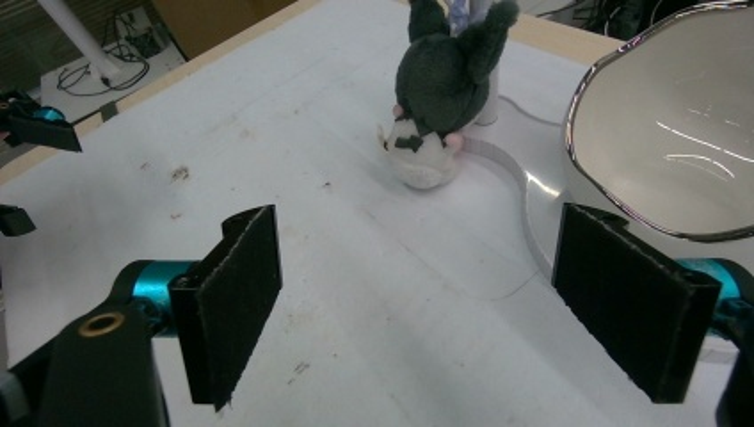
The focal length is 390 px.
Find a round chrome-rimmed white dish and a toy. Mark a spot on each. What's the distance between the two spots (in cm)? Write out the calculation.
Round chrome-rimmed white dish: pixel (660, 118), depth: about 22.7 cm
Toy: pixel (449, 63), depth: about 22.7 cm
Offset in the image plane: about 13.0 cm
Depth offset = 22.7 - 22.7 = 0.0 cm
Distance = sqrt(offset in the image plane^2 + depth offset^2) = sqrt(13.0^2 + 0.0^2) = 13.0 cm
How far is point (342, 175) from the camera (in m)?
0.318
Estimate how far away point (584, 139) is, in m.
0.217
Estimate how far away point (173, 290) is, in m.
0.065
